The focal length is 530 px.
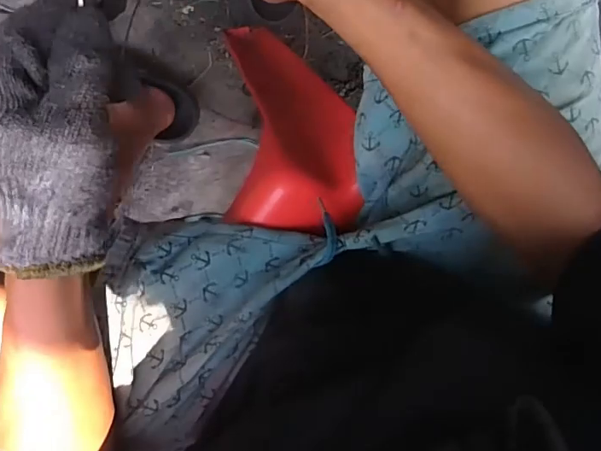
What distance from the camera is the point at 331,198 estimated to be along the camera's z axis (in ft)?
1.336

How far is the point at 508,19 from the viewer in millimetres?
282

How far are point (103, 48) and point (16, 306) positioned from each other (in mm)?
142

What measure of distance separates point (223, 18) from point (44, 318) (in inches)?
22.29

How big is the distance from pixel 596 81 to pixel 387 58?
0.536 ft

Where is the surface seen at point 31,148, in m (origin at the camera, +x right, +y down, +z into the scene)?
(-0.112, -0.030, 0.198)

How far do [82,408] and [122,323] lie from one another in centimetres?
7.7

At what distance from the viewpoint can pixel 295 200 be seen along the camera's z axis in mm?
398

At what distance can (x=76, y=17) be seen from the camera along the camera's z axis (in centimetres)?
20.5

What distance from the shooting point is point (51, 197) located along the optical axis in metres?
0.212

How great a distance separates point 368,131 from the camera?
1.248 feet

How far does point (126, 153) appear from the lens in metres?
0.586

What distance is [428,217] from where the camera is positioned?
0.358 m

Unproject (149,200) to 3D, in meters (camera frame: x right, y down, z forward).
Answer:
(-0.238, -0.038, 0.805)

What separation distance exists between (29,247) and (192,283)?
0.527 feet

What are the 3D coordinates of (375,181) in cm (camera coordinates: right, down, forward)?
(5.6, -3.2, 38.9)

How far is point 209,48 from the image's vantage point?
70.8 cm

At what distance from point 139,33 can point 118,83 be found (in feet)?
1.638
